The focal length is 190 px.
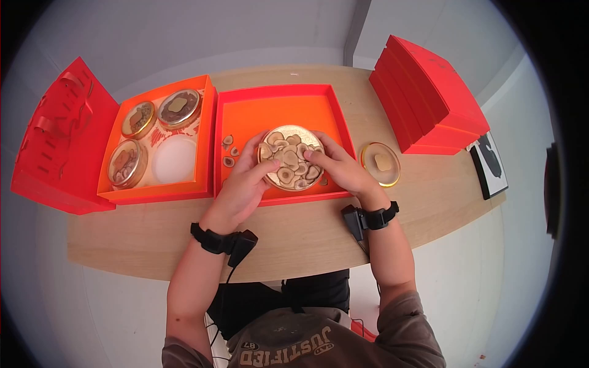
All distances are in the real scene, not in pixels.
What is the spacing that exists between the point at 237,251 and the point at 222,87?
0.462 metres

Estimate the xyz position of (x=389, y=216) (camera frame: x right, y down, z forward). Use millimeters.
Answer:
(207, 44, 285)

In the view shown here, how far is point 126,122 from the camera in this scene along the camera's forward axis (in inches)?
14.47

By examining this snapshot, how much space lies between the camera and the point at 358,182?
289 millimetres

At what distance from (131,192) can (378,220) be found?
48.3cm

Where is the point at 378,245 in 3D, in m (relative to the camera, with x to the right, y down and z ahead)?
(0.198, 0.102, 0.301)

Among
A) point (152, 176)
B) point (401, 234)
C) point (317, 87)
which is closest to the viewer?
point (401, 234)

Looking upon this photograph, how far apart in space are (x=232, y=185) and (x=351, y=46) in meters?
1.149

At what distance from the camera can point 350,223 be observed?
324 millimetres

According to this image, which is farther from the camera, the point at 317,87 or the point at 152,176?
the point at 317,87

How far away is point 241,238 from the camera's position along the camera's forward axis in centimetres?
29.7

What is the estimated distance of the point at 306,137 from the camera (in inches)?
12.85

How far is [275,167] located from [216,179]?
0.439ft

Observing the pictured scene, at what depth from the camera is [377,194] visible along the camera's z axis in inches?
11.28

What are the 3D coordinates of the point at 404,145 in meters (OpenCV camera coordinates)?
(0.351, -0.121, 0.403)

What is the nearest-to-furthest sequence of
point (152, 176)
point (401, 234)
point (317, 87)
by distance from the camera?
point (401, 234), point (152, 176), point (317, 87)

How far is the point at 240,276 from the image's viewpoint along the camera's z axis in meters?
0.347

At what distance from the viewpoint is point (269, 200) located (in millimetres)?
345

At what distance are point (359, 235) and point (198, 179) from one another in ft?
1.042

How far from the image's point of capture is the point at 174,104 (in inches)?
14.46

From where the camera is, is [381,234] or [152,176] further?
[152,176]

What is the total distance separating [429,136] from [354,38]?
0.892 m
